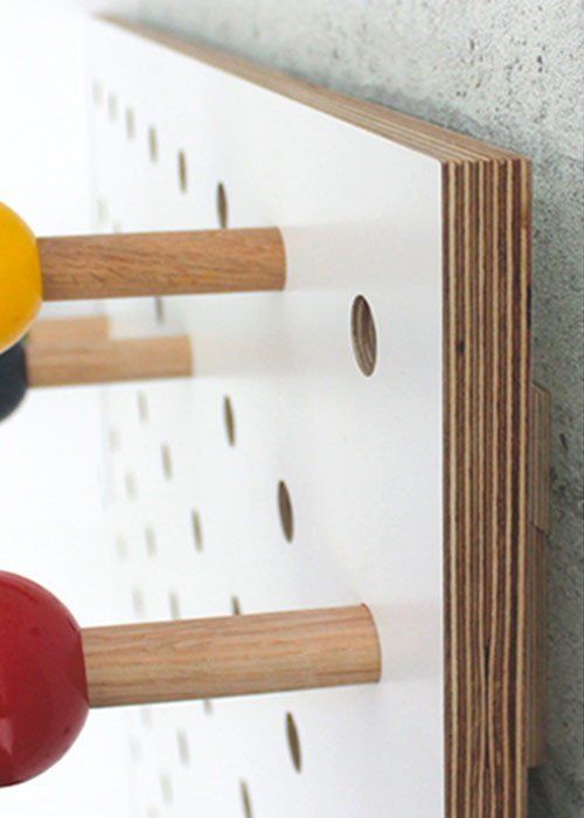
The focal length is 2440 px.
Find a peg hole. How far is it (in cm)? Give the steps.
Pixel: (363, 335)
Opposite edges: (359, 296), (368, 376)
Size in the image = √((368 - 359)² + (376 - 296)²) = 81 px
Real size ≈ 2.0 cm
Distance = focal length × real size / size in the image = 2440 × 2.0 / 81 = 60.2 cm
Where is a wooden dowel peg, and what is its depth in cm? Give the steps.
Pixel: (231, 657)
Opposite edges: (87, 669), (379, 645)
Size in the image = √((379 - 87)² + (669 - 645)²) = 293 px
Real size ≈ 6.8 cm
Distance = focal length × real size / size in the image = 2440 × 6.8 / 293 = 56.6 cm
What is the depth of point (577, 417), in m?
0.557
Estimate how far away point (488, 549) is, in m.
0.523
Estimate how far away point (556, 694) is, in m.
0.586
